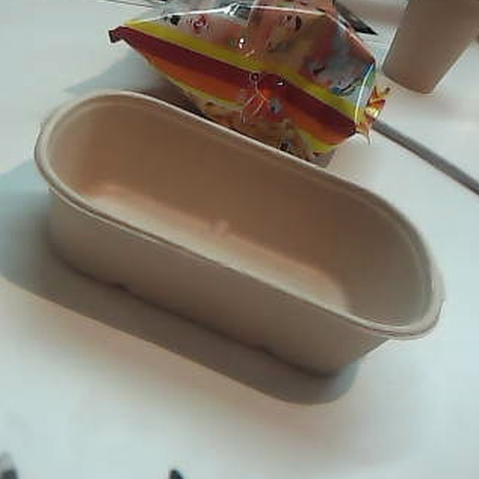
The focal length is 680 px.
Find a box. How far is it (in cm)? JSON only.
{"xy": [160, 272], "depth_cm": 28.7}
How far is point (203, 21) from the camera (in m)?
0.41
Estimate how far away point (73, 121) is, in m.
0.32
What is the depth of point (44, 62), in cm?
45.7
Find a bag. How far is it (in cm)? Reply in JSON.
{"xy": [256, 68], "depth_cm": 41.4}
